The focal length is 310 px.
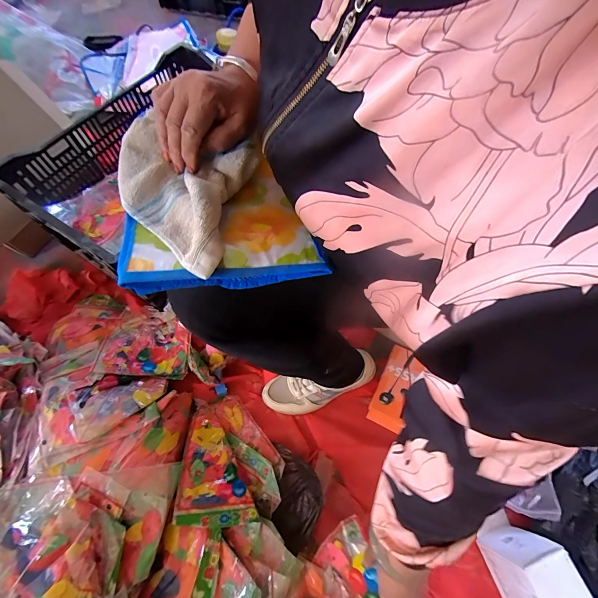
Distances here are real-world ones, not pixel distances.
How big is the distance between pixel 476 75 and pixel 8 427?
0.837 meters

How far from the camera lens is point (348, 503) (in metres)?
0.572

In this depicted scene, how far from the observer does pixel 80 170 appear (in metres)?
0.777

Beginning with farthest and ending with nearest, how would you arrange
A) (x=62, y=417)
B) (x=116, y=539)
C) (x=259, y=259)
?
(x=62, y=417) → (x=116, y=539) → (x=259, y=259)

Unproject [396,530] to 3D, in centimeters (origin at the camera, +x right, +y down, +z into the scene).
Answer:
(10.5, 24.8, 33.2)

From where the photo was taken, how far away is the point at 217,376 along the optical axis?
651mm

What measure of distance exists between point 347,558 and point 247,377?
14.07 inches

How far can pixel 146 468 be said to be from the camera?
0.550 meters

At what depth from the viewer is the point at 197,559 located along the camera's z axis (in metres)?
0.511

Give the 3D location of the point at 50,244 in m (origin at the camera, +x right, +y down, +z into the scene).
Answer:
(-0.690, -0.151, 0.862)

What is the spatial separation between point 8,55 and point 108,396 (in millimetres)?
1245

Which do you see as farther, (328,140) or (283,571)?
(283,571)

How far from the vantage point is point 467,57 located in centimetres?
12.7

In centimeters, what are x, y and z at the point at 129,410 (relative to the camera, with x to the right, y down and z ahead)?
(-32.2, 21.1, 58.9)

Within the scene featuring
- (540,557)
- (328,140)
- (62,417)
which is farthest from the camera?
(62,417)

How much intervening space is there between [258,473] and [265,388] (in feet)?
0.511

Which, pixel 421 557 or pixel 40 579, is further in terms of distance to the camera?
pixel 40 579

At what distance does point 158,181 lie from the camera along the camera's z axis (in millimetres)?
337

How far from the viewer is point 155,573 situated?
1.719 feet

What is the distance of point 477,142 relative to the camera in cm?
13.9

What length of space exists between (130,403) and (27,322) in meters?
0.363

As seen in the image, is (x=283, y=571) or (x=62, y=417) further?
(x=62, y=417)

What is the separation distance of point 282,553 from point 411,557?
29.1 centimetres
